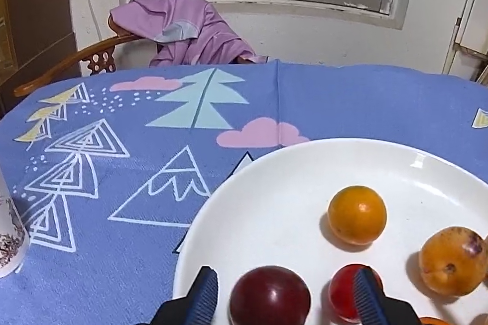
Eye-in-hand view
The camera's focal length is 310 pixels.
> Name the side of the small orange fruit at x=356, y=214 where the dark red plum at x=269, y=307 is, left or right.
A. right B. left
B.
> If the image is cropped to the columns between its right edge and the dark red plum at x=269, y=307's center, is the small orange fruit at x=356, y=214's center inside the crop?
A. no B. yes
B.
